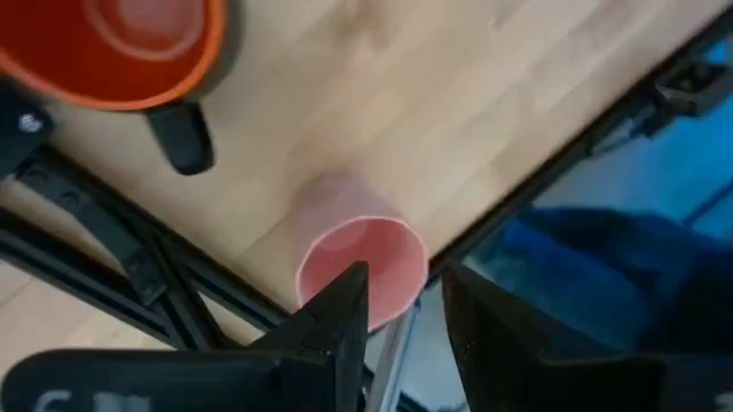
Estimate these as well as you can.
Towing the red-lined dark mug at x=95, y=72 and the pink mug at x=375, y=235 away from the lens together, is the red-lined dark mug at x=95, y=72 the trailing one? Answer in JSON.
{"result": "yes"}
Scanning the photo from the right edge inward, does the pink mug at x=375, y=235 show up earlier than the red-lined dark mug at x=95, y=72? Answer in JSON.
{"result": "yes"}
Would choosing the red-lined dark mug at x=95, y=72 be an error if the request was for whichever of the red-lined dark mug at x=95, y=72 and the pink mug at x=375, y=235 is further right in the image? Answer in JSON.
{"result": "yes"}
